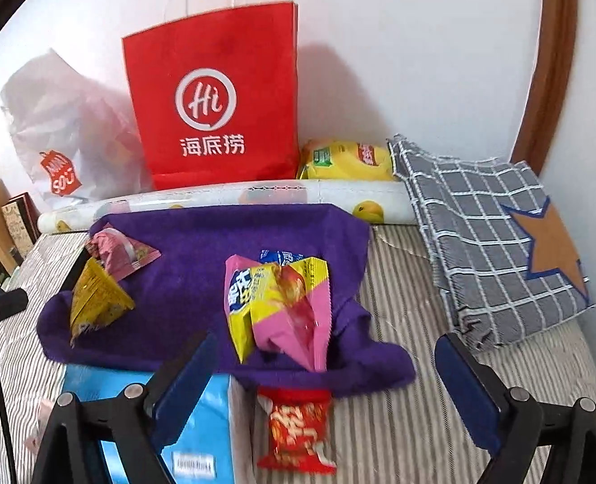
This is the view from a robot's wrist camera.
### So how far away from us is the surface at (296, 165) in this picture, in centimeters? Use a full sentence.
The z-distance from the camera to the surface at (296, 165) is 37.7 centimeters.

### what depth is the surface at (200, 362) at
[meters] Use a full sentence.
Measured from the camera, the surface at (200, 362) is 0.087 meters away.

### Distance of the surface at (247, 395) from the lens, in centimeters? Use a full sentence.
The camera is separated from the surface at (247, 395) by 19.0 centimeters.

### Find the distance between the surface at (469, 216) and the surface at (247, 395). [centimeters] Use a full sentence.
Measured point to point, the surface at (469, 216) and the surface at (247, 395) are 32.3 centimeters apart.

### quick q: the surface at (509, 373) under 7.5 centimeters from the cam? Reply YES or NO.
NO

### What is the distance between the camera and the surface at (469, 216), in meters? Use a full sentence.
The range from the camera to the surface at (469, 216) is 0.304 meters.

